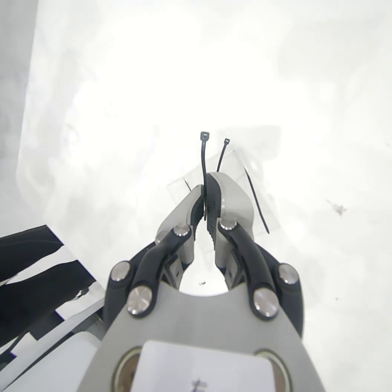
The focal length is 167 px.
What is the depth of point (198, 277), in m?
0.25
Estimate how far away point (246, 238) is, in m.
0.08
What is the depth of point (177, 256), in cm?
8.1
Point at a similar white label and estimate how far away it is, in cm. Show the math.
Position in the image: (208, 366)
Edge pixels: (137, 366), (272, 366)
Apparent size = 272 − 137 = 135 px
Physical size ≈ 3.6 cm
Depth = focal length × physical size / apparent size = 167 × 3.6 / 135 = 4.5 cm
